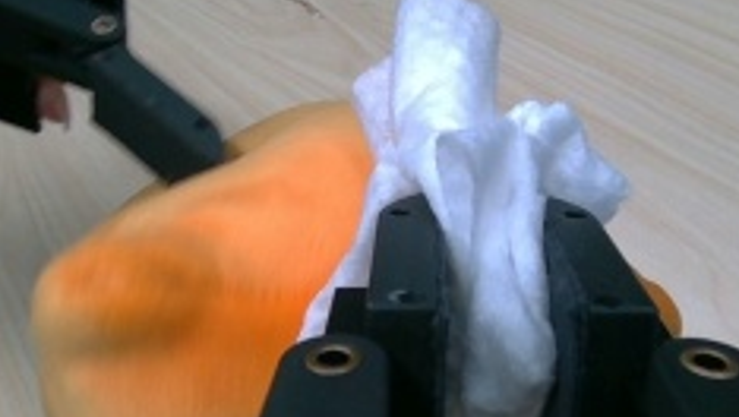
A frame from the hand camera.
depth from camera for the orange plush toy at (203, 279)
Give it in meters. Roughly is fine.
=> Close to 0.11 m.
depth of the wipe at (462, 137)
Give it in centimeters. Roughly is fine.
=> About 9 cm from the camera.
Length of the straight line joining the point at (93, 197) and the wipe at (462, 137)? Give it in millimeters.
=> Approximately 267 mm.
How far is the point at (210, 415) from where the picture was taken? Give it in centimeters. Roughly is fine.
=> 10 cm from the camera.
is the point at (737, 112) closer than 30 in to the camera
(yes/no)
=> yes
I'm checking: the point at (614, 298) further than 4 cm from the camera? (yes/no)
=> yes
